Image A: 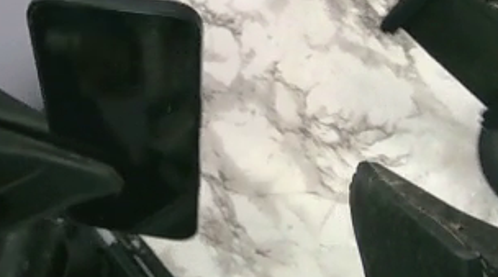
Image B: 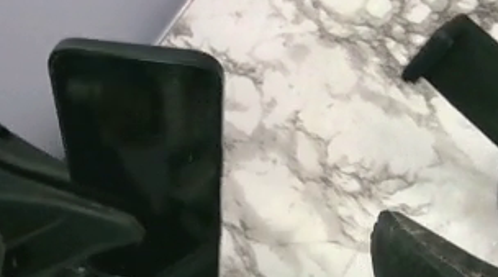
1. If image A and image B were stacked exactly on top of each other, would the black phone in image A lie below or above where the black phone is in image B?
above
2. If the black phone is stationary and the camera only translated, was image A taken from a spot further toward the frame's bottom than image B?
yes
